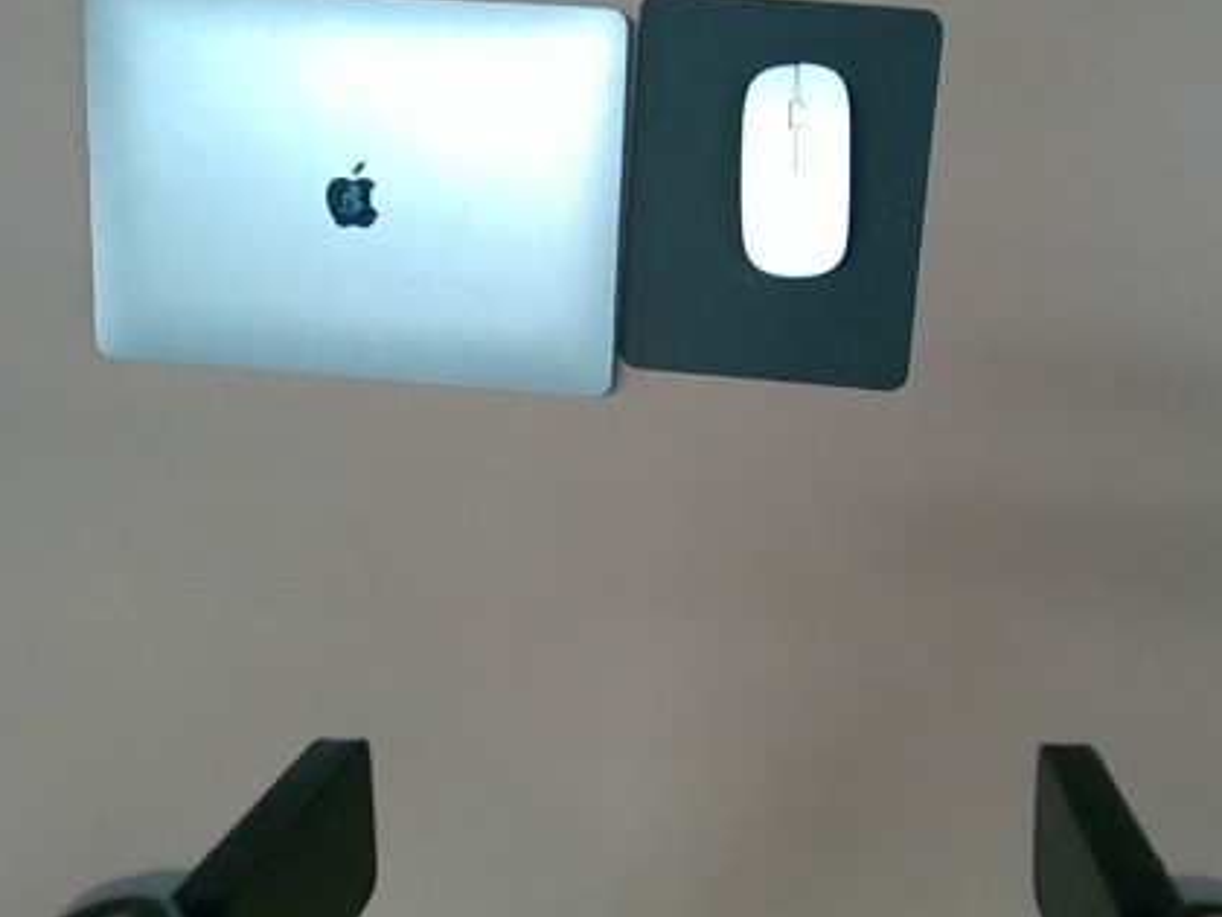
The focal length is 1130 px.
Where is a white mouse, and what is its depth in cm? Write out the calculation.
Location: (795, 132)
Endpoints: (795, 65), (795, 278)
Span in pixels = 278 - 65 = 213 px
Actual span ≈ 11.4 cm
Depth = focal length · actual span / span in pixels = 1130 · 11.4 / 213 = 60.5 cm
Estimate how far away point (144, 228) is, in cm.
63.8
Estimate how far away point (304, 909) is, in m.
0.13
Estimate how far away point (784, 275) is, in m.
0.63
